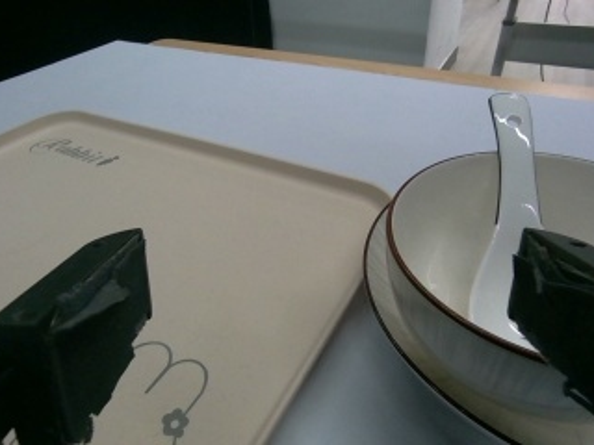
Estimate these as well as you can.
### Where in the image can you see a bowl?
[450, 230]

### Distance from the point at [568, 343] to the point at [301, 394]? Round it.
Approximately 5 in.

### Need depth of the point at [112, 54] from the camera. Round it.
Approximately 24 in.

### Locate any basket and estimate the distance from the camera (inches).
I'd need a view that shows the basket, and this one doesn't.

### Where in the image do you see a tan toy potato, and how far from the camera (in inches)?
I'd need a view that shows the tan toy potato, and this one doesn't.

